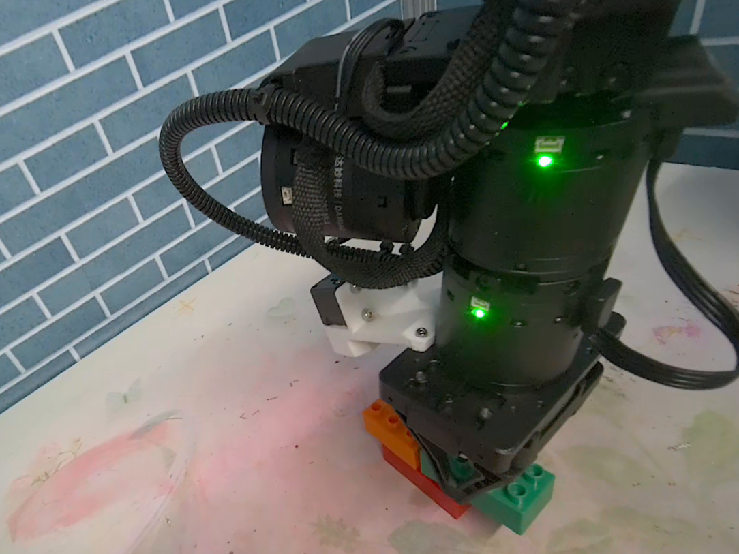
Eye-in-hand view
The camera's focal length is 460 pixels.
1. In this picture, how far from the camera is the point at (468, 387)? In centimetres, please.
~22 centimetres
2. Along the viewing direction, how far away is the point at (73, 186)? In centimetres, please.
~46 centimetres
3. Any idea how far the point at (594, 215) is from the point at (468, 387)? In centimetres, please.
~8 centimetres
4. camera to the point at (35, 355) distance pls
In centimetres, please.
~47 centimetres
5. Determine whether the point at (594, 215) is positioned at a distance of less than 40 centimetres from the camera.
yes
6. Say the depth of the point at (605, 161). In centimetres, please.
~16 centimetres
